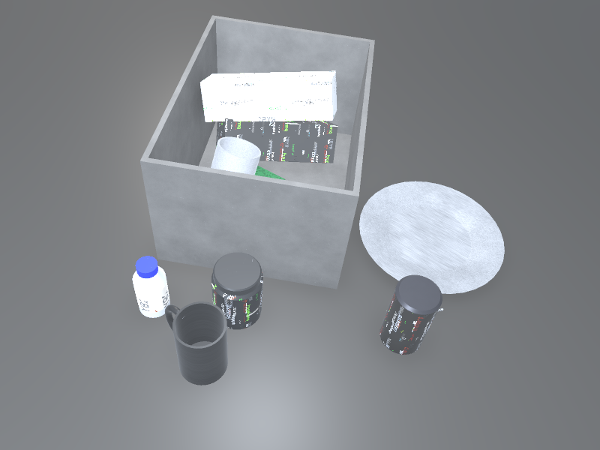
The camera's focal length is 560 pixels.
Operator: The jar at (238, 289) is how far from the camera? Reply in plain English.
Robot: About 76.9 cm from the camera.
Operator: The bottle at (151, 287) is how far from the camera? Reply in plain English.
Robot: About 79.4 cm from the camera.
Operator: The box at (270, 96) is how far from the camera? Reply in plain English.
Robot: About 93.6 cm from the camera.
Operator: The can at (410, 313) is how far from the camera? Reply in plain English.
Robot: About 75.9 cm from the camera.
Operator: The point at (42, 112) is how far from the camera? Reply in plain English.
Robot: About 113.5 cm from the camera.
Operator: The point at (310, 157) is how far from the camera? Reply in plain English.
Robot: About 103.7 cm from the camera.
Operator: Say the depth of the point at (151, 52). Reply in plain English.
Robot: I'd say 130.6 cm.
